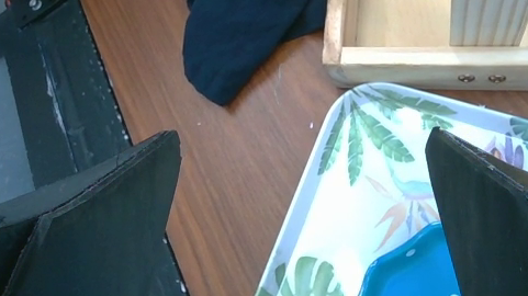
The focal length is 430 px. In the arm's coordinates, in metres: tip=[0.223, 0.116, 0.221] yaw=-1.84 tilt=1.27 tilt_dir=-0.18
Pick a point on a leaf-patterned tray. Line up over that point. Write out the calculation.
Leaf-patterned tray: at (364, 196)
Spot straight below the gripper: (382, 206)
Error right in the image ≈ -0.013 m
Error up in the image ≈ 0.008 m
Image right, in the arm's axes = (cos(yaw), sin(yaw)) = (cos(-1.84), sin(-1.84)) = (-0.266, -0.964)
Image up, in the arm's axes = (-sin(yaw), cos(yaw)) = (0.964, -0.266)
Move = error right × image right + error up × image up = -0.013 × (-0.266, -0.964) + 0.008 × (0.964, -0.266) = (0.011, 0.010) m
New position = tip + move = (0.223, 0.116) + (0.011, 0.010) = (0.234, 0.126) m
Length of the move = √(0.011² + 0.010²) = 0.015 m
Lined up before the move (within 0.02 m)? 0.015 < 0.02, so yes
